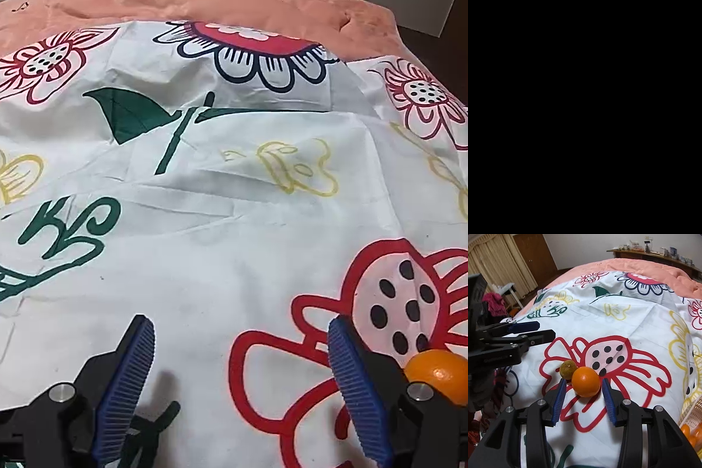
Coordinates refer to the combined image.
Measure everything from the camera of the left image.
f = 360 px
Tell me the distance between the camera and the bed near <183, 229>.
1) 0.096 m
2) 0.959 m
3) 0.446 m
4) 0.207 m
Answer: 4
Tell me the distance between the camera and the spot at pixel <432, 233>.
1) 0.222 m
2) 0.435 m
Answer: 1
Tell me the distance between the camera and the spot at pixel <408, 238>.
1) 0.372 m
2) 0.219 m
Answer: 2
Tell me the distance between the camera and the spot at pixel <194, 196>.
1) 0.220 m
2) 0.403 m
3) 0.738 m
Answer: 1
Tell me the distance between the camera and the spot at pixel <17, 83>.
1) 1.204 m
2) 0.680 m
3) 0.384 m
Answer: 3
Tell me the distance between the camera and the spot at pixel <122, 404>.
1) 0.084 m
2) 0.130 m
Answer: 1
